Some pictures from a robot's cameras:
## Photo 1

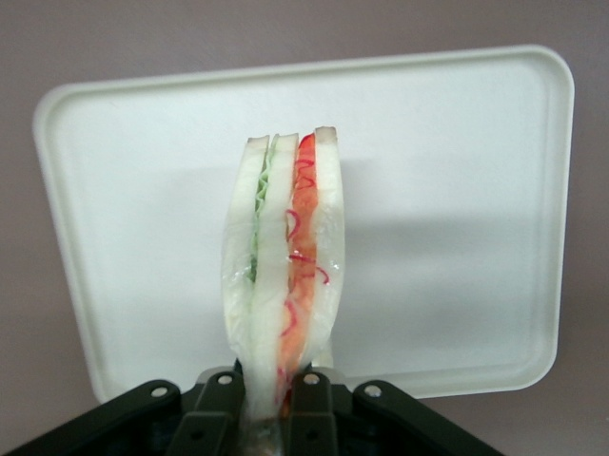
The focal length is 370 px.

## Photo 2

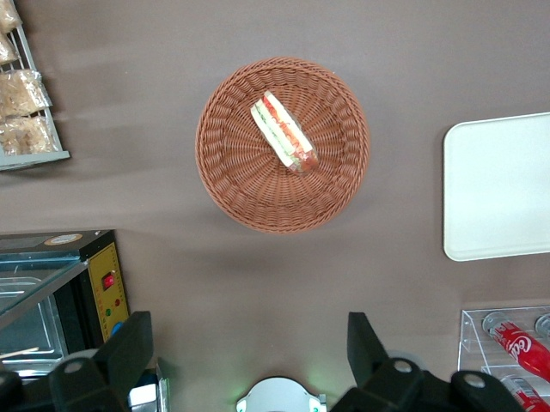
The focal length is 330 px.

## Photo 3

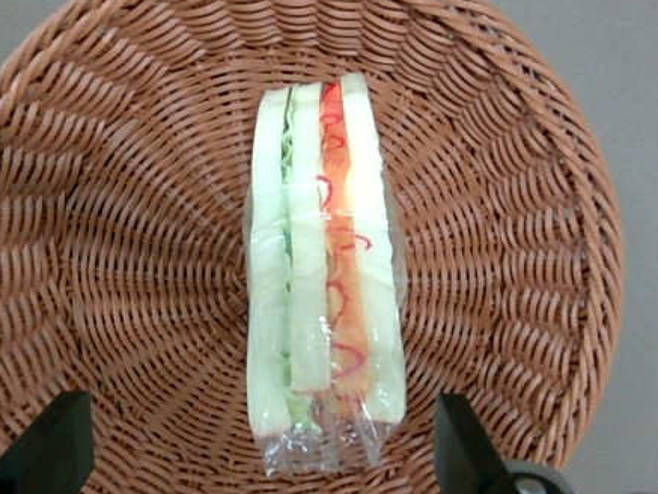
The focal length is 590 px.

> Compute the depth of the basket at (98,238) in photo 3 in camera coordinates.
Relative to the camera, the basket at (98,238) in photo 3 sits at a depth of 282 mm.
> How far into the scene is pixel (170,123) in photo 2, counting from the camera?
The depth of pixel (170,123) in photo 2 is 609 mm.
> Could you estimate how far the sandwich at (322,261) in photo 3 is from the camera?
The estimated depth of the sandwich at (322,261) in photo 3 from the camera is 196 mm.
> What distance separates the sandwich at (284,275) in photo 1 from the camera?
From where the picture was taken, the sandwich at (284,275) in photo 1 is about 136 mm away.
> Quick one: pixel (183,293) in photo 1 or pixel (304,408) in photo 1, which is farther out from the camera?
Checking pixel (304,408) in photo 1 against pixel (183,293) in photo 1, the farther from the camera turns out to be pixel (183,293) in photo 1.
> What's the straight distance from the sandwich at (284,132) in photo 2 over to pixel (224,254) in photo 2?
The 3D distance between the sandwich at (284,132) in photo 2 and pixel (224,254) in photo 2 comes to 288 mm.
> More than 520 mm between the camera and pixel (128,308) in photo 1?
no
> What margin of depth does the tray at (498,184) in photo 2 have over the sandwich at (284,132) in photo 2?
Seen from the camera, the tray at (498,184) in photo 2 lies further off than the sandwich at (284,132) in photo 2 by about 111 mm.
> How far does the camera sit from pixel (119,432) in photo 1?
The z-distance from the camera to pixel (119,432) in photo 1 is 94 mm.
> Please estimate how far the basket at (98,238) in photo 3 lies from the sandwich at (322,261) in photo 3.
The sandwich at (322,261) in photo 3 lies at a distance from the basket at (98,238) in photo 3 of about 141 mm.
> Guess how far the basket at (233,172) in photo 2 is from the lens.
The camera depth at the basket at (233,172) in photo 2 is 614 mm.
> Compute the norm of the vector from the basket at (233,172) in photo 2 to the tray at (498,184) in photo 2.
A string stretched from the basket at (233,172) in photo 2 to the tray at (498,184) in photo 2 would measure 495 mm.
